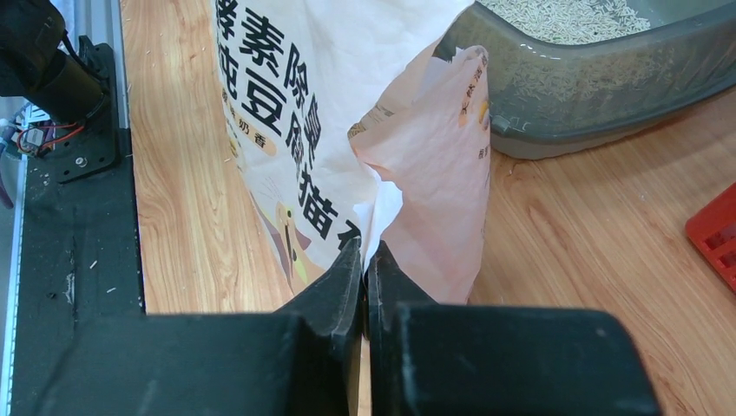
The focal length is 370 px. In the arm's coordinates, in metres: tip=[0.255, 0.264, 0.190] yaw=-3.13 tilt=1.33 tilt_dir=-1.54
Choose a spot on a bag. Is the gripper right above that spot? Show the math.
Bag: at (356, 114)
Spot straight below the gripper: (379, 320)
Gap right in the picture ≈ 0.009 m (measured parallel to the ground, though from here the point appears left of the landing spot)
Gap up in the picture ≈ 0.024 m
Picture right, in the arm's axes = (cos(yaw), sin(yaw)) = (cos(-3.13), sin(-3.13)) = (-1.000, -0.012)
Picture up, in the arm's axes = (-sin(yaw), cos(yaw)) = (0.012, -1.000)
Move = gap right · picture right + gap up · picture up = 0.009 · (-1.000, -0.012) + 0.024 · (0.012, -1.000) = (-0.009, -0.024) m
Goal = tip + move = (0.255, 0.264) + (-0.009, -0.024) = (0.246, 0.240) m
Length of the move = √((-0.009)² + (-0.024)²) = 0.026 m
Lined up (within 0.02 m)? 0.026 ≥ 0.02, so no
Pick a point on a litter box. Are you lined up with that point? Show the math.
Litter box: at (578, 94)
Spot straight below the gripper: (379, 320)
Gap right in the picture ≈ 0.149 m
Gap up in the picture ≈ 0.132 m
Picture right, in the arm's axes = (cos(yaw), sin(yaw)) = (cos(-3.13), sin(-3.13)) = (-1.000, -0.012)
Picture up, in the arm's axes = (-sin(yaw), cos(yaw)) = (0.012, -1.000)
Move = gap right · picture right + gap up · picture up = 0.149 · (-1.000, -0.012) + 0.132 · (0.012, -1.000) = (-0.147, -0.134) m
Goal = tip + move = (0.255, 0.264) + (-0.147, -0.134) = (0.108, 0.130) m
Length of the move = √((-0.147)² + (-0.134)²) = 0.199 m
Lined up (within 0.02 m)? 0.199 ≥ 0.02, so no
